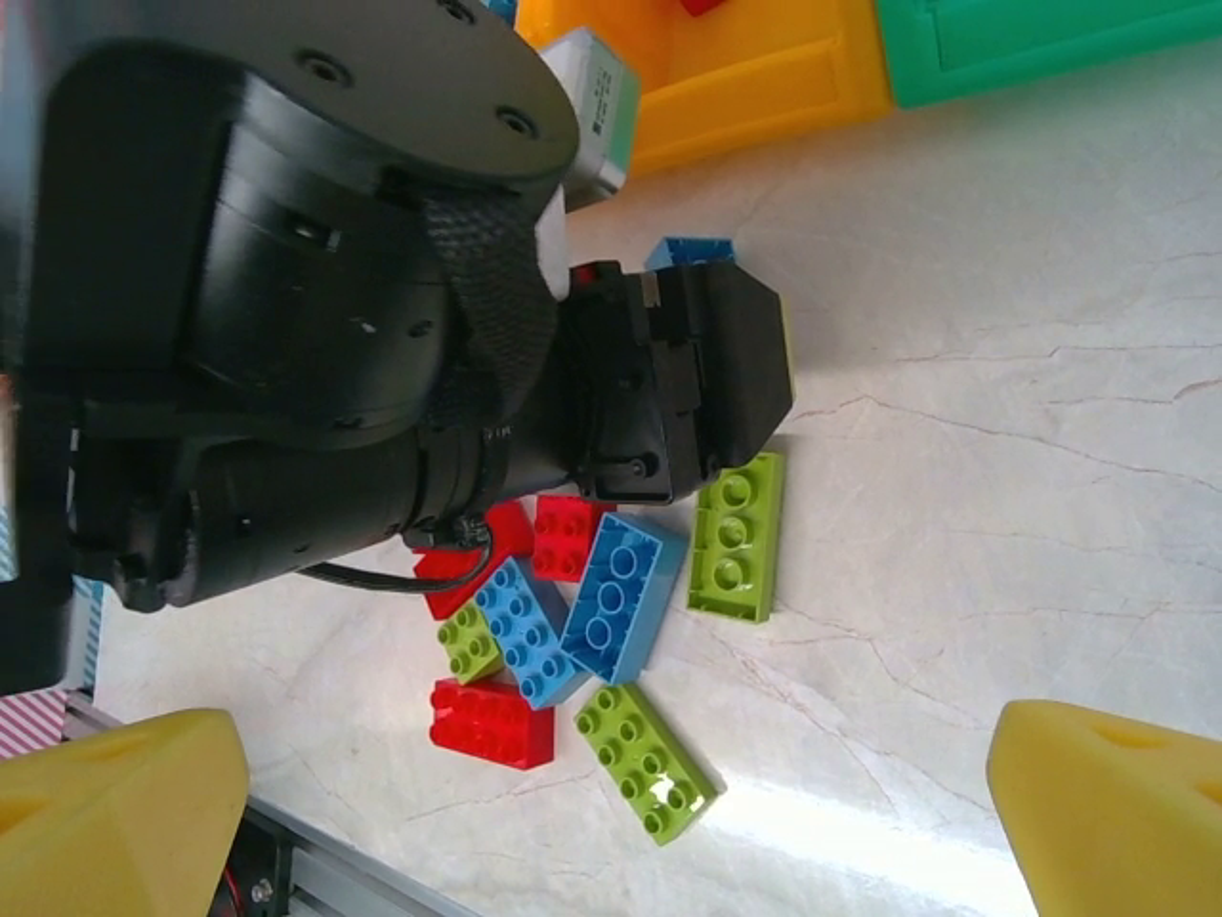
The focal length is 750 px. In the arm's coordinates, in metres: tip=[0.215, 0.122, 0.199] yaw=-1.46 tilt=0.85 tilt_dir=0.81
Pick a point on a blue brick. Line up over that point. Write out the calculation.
Blue brick: pixel (631, 577)
Where the gripper would land: (956, 635)
Error right in the image ≈ -0.117 m
Error up in the image ≈ 0.020 m
Image right, in the arm's axes = (cos(yaw), sin(yaw)) = (cos(-1.46), sin(-1.46)) = (0.111, -0.994)
Image up, in the arm's axes = (-sin(yaw), cos(yaw)) = (0.994, 0.111)
Move = error right × image right + error up × image up = -0.117 × (0.111, -0.994) + 0.020 × (0.994, 0.111) = (0.007, 0.119) m
Target = tip + move = (0.215, 0.122) + (0.007, 0.119) = (0.222, 0.241) m
Length of the move = √(0.007² + 0.119²) = 0.119 m
Lined up before moving (within 0.02 m)? 0.119 ≥ 0.02, so no
